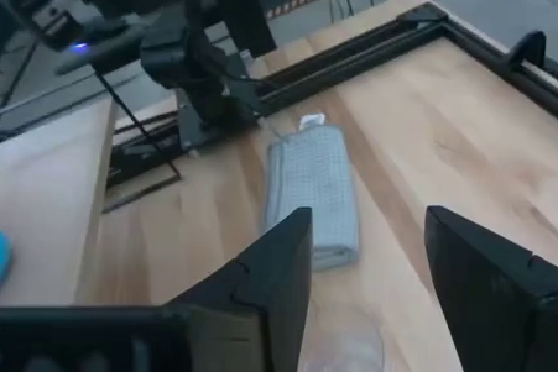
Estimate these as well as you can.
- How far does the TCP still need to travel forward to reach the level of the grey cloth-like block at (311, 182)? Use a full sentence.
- For the fingertips to be even with the grey cloth-like block at (311, 182), the arm must advance 32.4 centimetres.
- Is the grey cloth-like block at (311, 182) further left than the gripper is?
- yes
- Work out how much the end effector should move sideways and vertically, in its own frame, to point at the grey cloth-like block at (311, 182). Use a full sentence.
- The sideways and vertical offset from the gripper's axis to the grey cloth-like block at (311, 182) is 3.3 centimetres left and 13.9 centimetres down.
